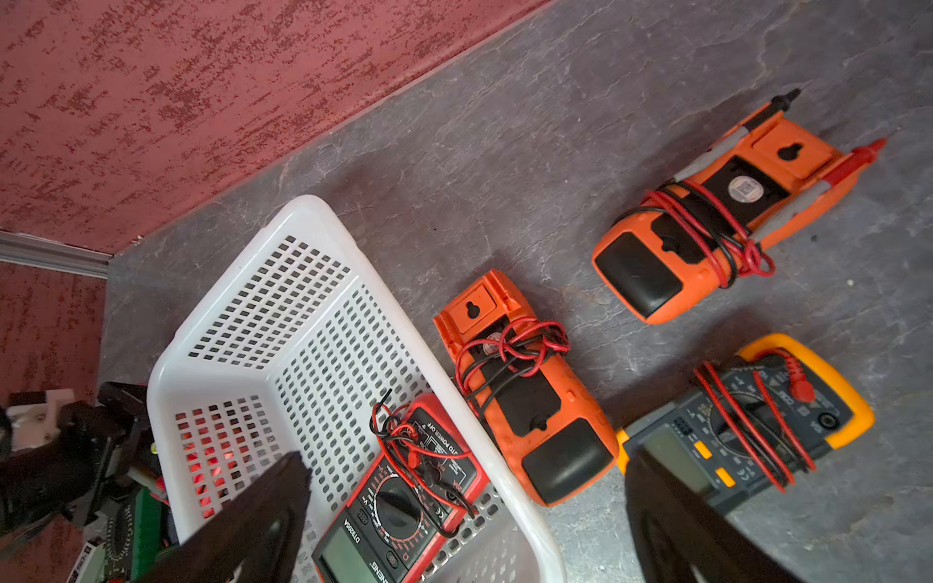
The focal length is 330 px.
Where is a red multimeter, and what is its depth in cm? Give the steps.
Location: (384, 539)
Edges: (362, 478), (453, 535)
Size in pixels = √((453 - 362)² + (535 - 478)²) = 107 px
Real size ≈ 9.1 cm
Depth = focal length × real size / size in pixels = 330 × 9.1 / 107 = 28.1 cm
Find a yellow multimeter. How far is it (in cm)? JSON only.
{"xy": [717, 436], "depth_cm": 21.5}
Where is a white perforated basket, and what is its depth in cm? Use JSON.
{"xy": [296, 343], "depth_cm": 39.7}
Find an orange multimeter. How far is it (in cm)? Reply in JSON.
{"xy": [549, 428], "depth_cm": 23.3}
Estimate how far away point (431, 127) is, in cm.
39.5
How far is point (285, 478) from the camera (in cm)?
8.7
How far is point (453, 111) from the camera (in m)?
0.388
